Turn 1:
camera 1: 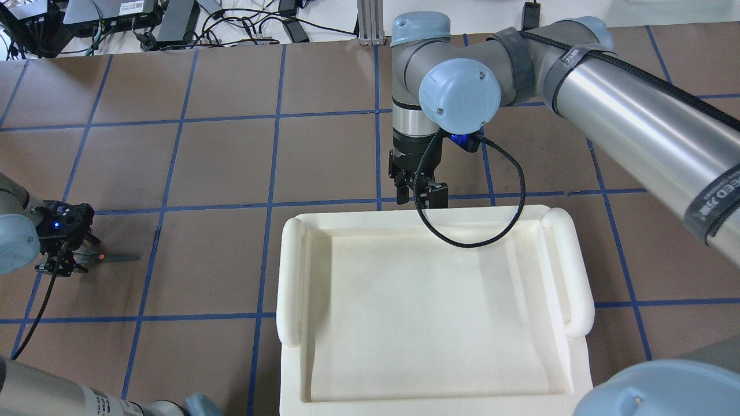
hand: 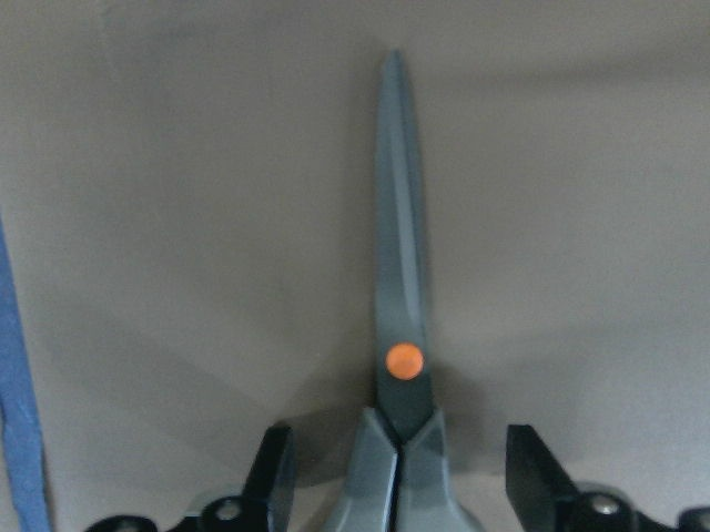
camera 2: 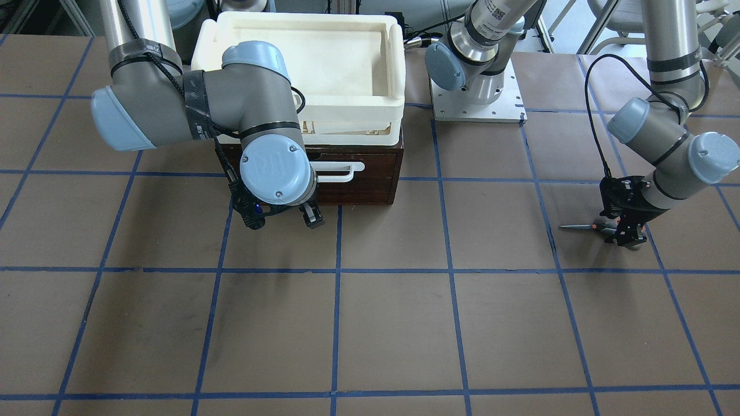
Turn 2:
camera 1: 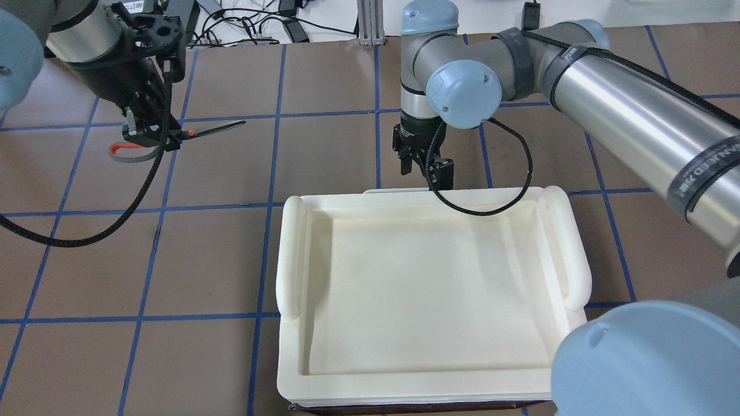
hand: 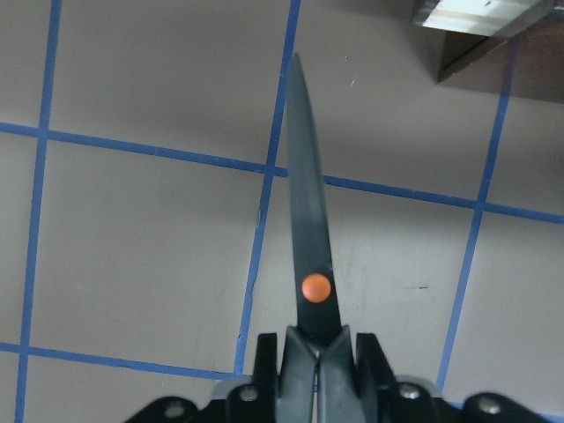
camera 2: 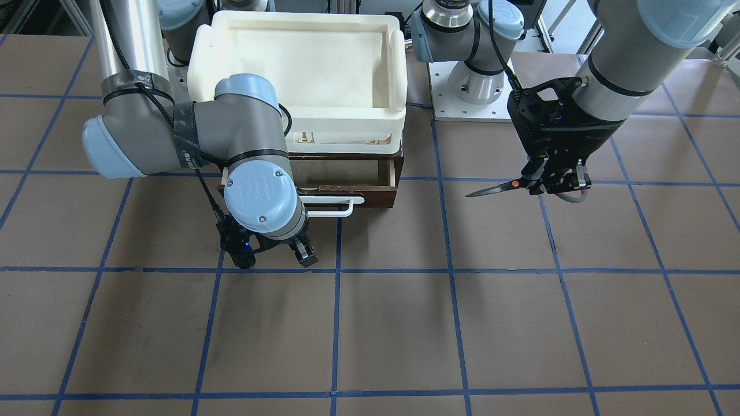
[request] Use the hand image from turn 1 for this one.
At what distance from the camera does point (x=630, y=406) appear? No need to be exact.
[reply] 0.16 metres
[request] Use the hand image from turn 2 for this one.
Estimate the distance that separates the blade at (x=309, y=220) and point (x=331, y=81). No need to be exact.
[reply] 0.32 metres
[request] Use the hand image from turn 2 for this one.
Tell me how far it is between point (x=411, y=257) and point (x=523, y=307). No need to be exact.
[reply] 0.15 metres
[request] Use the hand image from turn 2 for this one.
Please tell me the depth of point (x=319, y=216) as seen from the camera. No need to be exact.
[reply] 0.15 metres
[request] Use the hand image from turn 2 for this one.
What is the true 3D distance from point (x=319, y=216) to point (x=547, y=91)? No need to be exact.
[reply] 0.37 metres
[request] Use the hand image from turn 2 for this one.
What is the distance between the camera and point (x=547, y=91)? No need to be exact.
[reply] 0.40 metres
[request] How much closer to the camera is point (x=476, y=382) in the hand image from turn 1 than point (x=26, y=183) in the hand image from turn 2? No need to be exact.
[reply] 0.28 metres
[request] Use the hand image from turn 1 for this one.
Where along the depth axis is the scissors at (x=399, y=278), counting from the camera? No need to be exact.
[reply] 0.14 metres
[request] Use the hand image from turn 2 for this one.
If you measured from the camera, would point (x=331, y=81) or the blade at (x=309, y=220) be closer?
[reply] the blade at (x=309, y=220)
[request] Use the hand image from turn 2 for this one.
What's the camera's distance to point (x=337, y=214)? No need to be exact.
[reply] 0.45 metres
